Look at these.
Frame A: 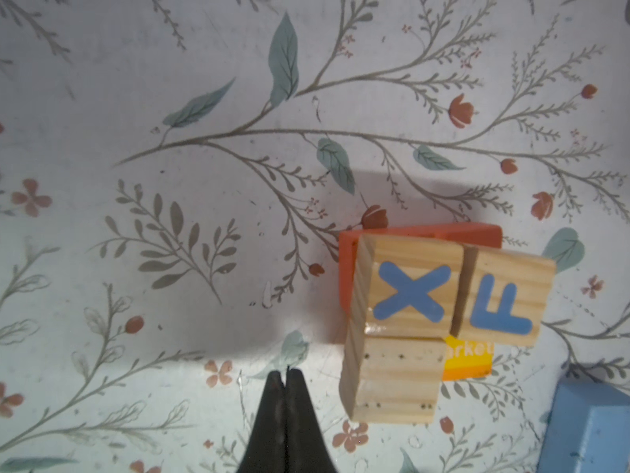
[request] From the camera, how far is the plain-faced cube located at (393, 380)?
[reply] around 9.2 centimetres
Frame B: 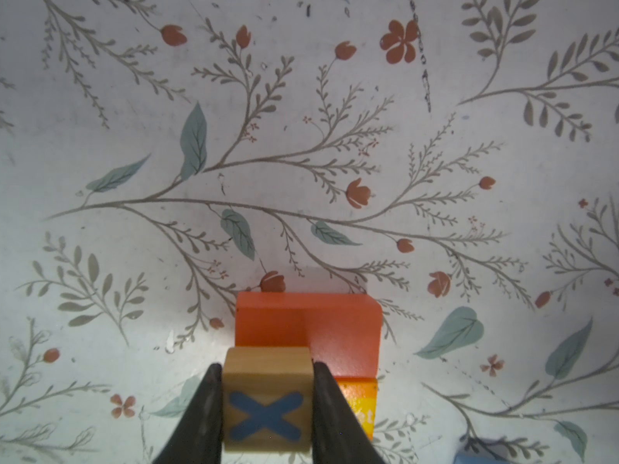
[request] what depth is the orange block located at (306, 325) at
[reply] around 10.6 centimetres
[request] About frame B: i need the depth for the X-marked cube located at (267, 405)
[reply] around 8.3 centimetres
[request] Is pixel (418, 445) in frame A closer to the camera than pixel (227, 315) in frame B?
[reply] no
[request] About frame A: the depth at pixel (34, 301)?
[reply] around 8.9 centimetres
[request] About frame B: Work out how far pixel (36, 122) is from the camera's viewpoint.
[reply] around 9.0 centimetres
